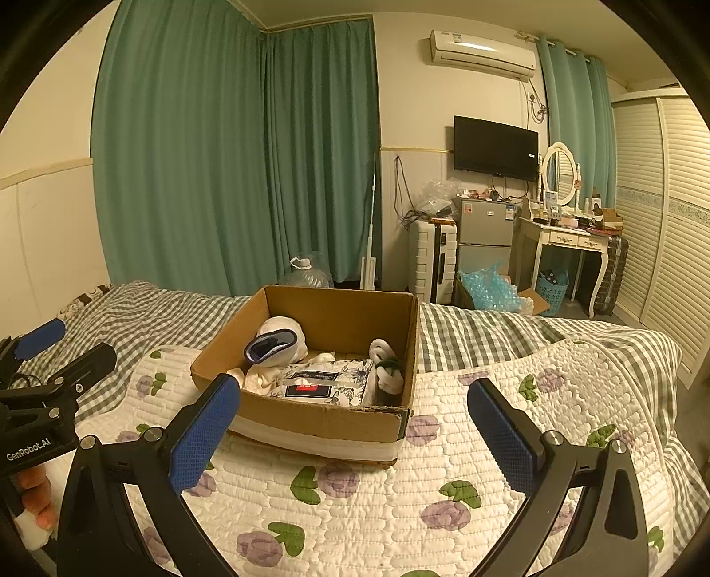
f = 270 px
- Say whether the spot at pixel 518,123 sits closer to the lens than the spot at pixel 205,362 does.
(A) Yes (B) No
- B
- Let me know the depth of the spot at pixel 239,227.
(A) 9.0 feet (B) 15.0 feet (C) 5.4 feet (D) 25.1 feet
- C
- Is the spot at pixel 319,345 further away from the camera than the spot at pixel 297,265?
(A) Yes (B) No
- B
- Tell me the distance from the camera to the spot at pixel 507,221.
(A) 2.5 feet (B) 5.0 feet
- B
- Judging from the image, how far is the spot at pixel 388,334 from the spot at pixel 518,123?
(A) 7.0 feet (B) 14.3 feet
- A
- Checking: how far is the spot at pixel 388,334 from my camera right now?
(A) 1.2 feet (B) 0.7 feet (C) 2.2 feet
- A
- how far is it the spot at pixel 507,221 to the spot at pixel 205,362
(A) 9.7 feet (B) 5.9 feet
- B
